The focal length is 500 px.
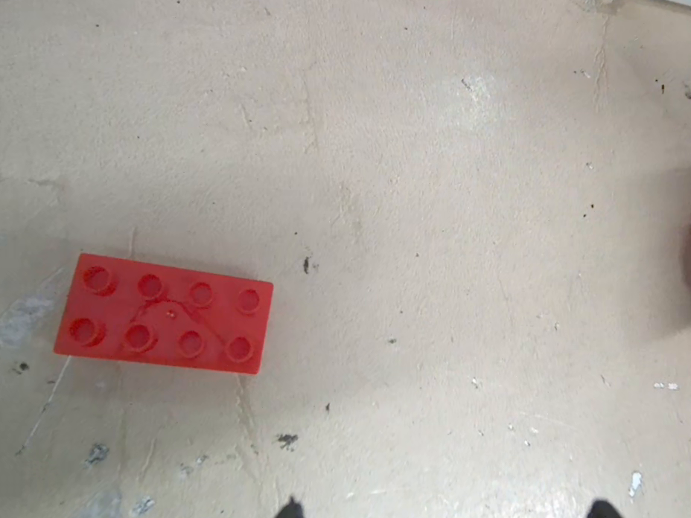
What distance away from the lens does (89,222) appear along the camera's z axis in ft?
0.693

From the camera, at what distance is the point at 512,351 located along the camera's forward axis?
0.229 meters

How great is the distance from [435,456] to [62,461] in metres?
0.135

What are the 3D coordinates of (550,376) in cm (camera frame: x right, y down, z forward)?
(9.9, 5.3, 23.0)

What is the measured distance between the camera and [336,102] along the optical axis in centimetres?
23.5

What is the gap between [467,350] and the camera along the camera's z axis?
0.225 meters

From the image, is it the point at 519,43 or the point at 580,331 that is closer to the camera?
the point at 580,331

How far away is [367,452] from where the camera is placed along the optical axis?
8.34 inches

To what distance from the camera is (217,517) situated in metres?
0.201

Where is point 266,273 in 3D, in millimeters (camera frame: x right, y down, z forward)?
(-30, 5, 218)

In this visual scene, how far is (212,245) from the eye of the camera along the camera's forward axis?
8.51 inches

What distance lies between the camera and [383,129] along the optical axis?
0.237 meters

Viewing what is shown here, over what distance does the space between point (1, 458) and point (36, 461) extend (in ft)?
0.033

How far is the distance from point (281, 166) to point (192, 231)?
44 millimetres

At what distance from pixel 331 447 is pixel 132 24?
18.3 centimetres

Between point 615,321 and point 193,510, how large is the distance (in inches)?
8.03

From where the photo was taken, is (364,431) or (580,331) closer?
(364,431)

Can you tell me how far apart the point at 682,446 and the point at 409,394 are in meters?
0.152

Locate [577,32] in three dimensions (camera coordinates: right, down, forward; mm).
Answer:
(135, -124, 267)

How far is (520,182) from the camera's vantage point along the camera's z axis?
244mm

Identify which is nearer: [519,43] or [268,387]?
[268,387]

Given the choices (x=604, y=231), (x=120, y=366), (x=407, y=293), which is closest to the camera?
(x=120, y=366)

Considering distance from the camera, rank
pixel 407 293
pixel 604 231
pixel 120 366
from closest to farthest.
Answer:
pixel 120 366
pixel 407 293
pixel 604 231
